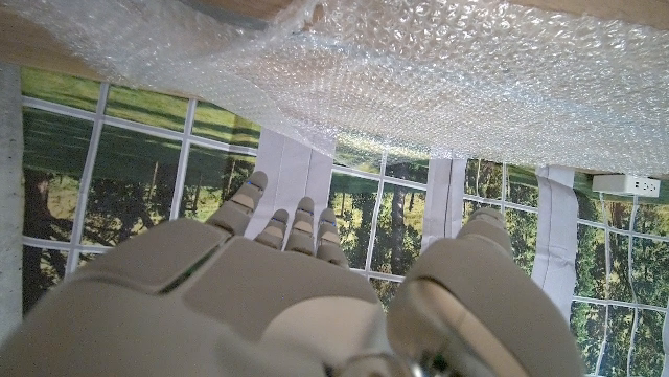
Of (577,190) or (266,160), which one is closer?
(266,160)

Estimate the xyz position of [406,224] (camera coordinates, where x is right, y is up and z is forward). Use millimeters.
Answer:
(153, -60, 532)

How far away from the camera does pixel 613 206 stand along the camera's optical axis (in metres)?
0.702

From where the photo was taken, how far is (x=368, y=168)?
1.674 ft

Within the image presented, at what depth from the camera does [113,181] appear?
39.1 cm

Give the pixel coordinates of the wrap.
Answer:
(439, 63)

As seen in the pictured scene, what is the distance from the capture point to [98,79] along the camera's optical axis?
1.193 feet

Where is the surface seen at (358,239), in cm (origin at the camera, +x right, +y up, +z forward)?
(4.1, -8.7, 51.2)

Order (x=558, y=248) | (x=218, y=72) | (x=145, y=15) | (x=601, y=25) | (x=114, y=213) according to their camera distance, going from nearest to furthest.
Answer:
(x=601, y=25)
(x=145, y=15)
(x=218, y=72)
(x=114, y=213)
(x=558, y=248)

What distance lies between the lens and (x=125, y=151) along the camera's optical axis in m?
0.395

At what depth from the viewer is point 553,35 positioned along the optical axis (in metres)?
0.173

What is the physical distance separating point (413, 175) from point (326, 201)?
21.2 centimetres

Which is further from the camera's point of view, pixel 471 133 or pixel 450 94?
pixel 471 133

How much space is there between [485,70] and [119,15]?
1.055ft

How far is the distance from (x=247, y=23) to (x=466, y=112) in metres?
0.286

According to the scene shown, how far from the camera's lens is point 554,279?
2.039ft

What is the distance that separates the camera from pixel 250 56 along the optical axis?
0.234 m

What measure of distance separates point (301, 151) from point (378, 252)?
265 millimetres
